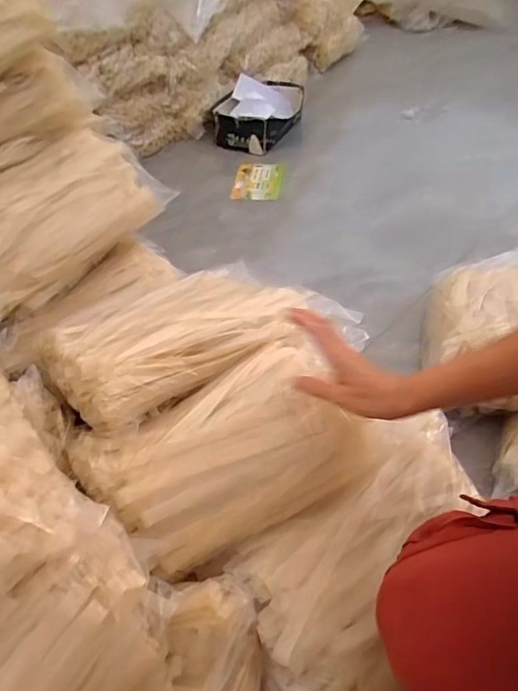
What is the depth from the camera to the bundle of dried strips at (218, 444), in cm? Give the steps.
Edges: (83, 490), (322, 362)
Physical size across the line of sight ≈ 32.7 cm
Apparent size = √((322 − 83)² + (490 − 362)²) = 271 px
Focal length ≈ 460 px
Depth = focal length × physical size / apparent size = 460 × 32.7 / 271 = 55.5 cm
